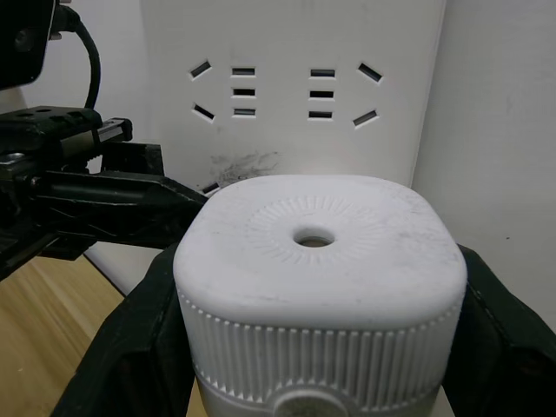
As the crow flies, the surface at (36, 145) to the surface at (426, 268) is 12.8cm.
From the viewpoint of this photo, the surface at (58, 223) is 11.9cm away.
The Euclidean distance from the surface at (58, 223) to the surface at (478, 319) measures 13.0cm.
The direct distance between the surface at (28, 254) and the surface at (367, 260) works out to 12.0cm.
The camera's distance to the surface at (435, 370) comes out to 6.4cm.
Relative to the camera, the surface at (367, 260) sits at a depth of 6.3cm.
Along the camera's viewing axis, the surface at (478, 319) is 6.4cm out.
